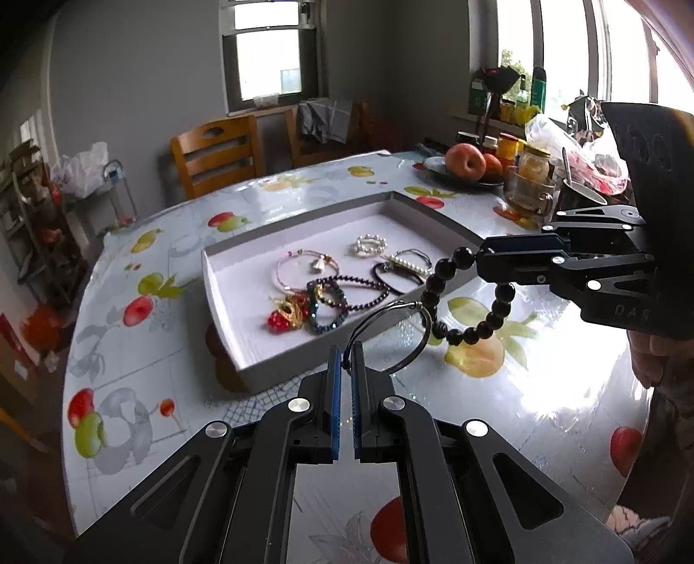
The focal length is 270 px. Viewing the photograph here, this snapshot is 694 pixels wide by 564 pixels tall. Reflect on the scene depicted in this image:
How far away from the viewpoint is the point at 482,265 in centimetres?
13.9

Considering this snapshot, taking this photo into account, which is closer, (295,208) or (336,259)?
(336,259)

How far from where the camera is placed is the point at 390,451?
6.6 cm

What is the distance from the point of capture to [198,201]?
0.503m

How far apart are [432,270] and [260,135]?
1177 millimetres

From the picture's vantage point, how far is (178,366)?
0.206 meters

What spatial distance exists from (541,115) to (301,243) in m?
0.610

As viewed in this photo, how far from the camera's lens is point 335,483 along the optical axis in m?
0.139

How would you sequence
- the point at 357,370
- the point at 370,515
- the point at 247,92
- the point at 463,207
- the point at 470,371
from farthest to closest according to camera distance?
the point at 247,92
the point at 463,207
the point at 470,371
the point at 370,515
the point at 357,370

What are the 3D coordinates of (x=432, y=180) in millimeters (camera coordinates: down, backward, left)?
(-236, -540, -189)

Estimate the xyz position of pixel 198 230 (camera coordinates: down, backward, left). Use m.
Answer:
(-0.097, -0.403, 0.255)

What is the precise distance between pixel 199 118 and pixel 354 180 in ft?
3.220

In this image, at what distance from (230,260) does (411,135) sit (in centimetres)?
129.5

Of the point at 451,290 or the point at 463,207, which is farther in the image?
the point at 463,207

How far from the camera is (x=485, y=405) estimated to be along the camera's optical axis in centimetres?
17.4

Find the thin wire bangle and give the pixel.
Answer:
(393, 334)

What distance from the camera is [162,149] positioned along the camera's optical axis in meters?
0.894

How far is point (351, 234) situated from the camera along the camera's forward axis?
1.179 feet

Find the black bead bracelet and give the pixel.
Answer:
[459,298]
